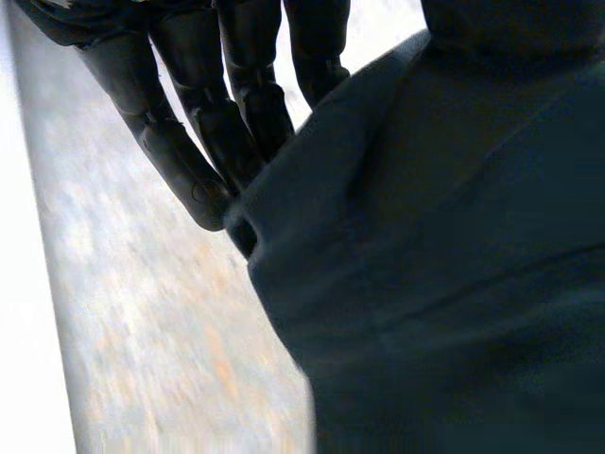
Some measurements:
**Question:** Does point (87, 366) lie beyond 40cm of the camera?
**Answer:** Yep

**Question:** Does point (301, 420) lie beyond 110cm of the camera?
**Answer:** Nope

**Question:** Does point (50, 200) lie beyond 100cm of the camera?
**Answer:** Nope

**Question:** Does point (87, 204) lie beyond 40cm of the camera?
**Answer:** Yep

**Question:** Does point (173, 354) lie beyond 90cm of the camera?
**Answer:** Nope

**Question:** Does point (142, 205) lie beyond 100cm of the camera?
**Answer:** Nope

